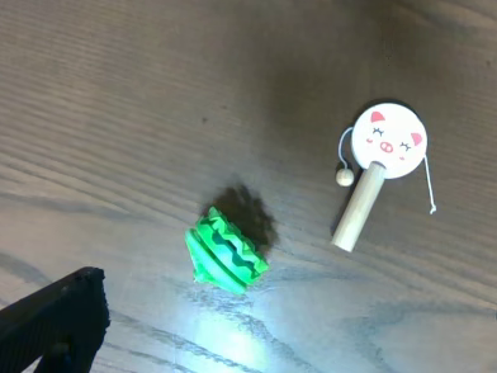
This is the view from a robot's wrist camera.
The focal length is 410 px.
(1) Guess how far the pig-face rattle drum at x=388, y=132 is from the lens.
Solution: Approximately 27.5 cm.
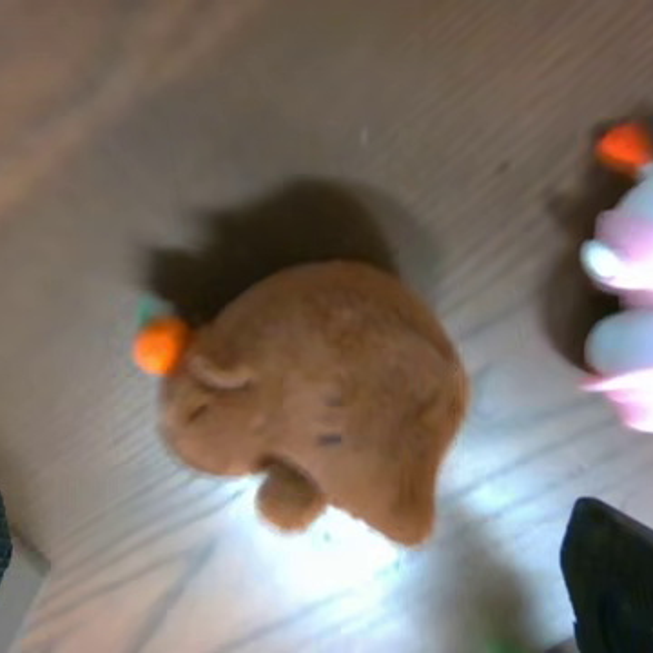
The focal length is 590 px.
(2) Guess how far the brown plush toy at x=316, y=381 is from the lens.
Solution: Approximately 19.6 cm.
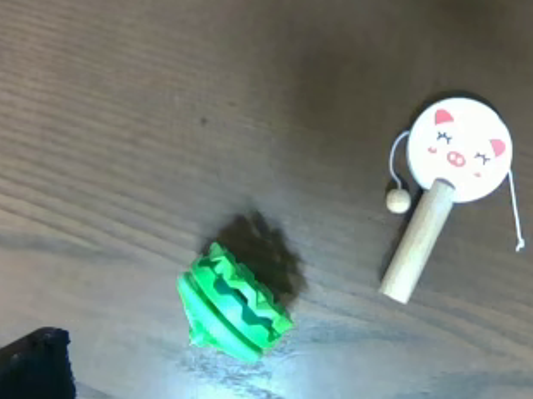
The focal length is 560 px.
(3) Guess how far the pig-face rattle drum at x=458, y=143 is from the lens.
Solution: Approximately 26.8 cm.
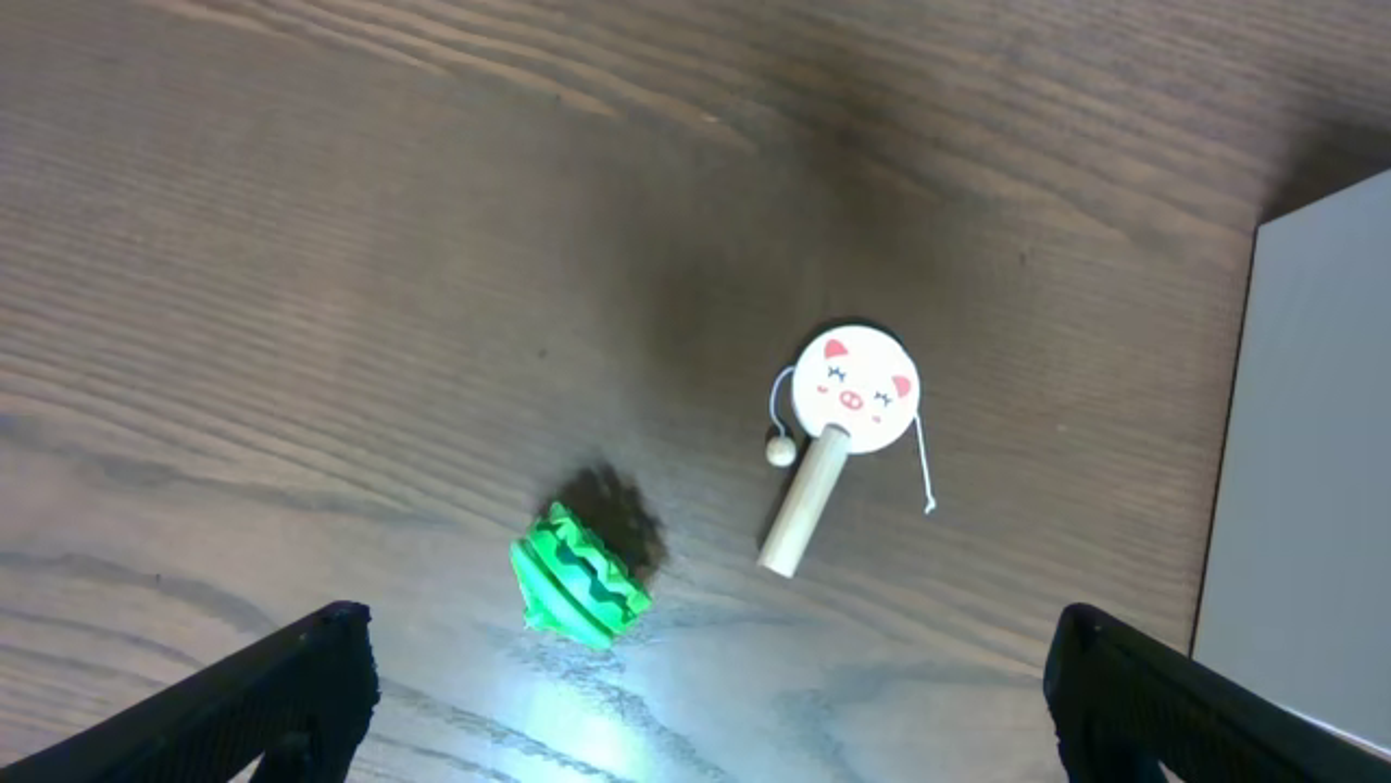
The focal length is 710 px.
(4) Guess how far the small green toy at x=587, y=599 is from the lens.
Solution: Approximately 23.1 cm.
